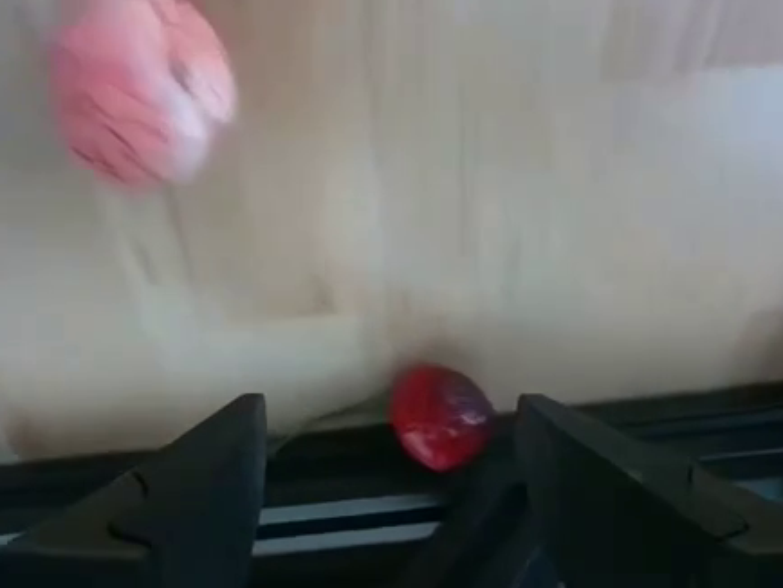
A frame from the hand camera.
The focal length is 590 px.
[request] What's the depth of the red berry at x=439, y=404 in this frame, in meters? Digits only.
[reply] 0.129
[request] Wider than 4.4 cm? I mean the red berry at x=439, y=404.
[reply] No.
